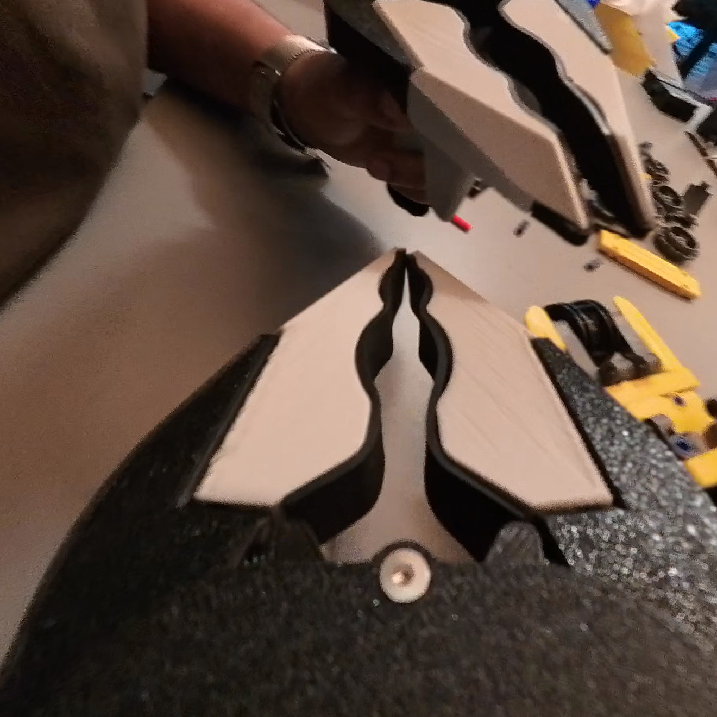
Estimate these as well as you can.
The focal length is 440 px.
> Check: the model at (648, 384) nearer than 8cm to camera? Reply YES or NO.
NO
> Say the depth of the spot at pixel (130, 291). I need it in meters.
Approximately 0.212m.
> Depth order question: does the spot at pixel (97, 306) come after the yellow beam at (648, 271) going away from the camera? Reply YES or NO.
NO
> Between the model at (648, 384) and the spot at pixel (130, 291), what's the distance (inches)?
8.9in
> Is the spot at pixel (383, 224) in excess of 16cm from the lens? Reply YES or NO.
YES
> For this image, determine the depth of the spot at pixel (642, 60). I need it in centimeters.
I'd estimate 61.2cm.
